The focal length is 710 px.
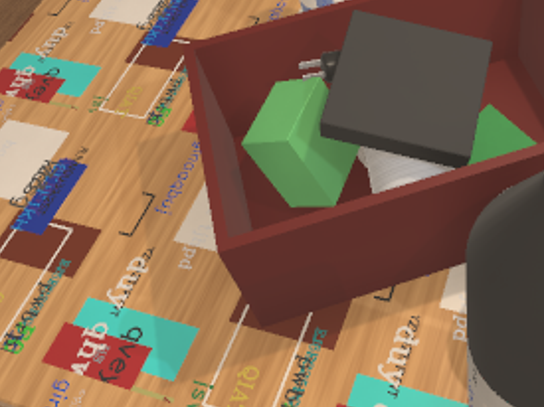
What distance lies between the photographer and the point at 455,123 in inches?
19.23

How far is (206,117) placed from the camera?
1.758 feet

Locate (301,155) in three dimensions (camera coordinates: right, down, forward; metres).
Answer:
(0.022, -0.036, 0.535)

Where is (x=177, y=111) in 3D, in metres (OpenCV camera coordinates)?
(-0.091, -0.090, 0.711)

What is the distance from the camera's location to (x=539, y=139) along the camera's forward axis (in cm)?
59.4

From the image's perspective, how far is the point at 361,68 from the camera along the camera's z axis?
0.509 m

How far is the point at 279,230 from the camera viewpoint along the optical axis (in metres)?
0.465

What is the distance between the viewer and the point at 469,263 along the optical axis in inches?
11.64

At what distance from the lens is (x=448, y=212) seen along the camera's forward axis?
0.485 m

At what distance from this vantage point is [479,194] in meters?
0.475

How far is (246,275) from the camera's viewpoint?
1.631ft

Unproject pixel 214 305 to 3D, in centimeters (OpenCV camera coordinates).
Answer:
(-4.4, 8.0, 58.5)
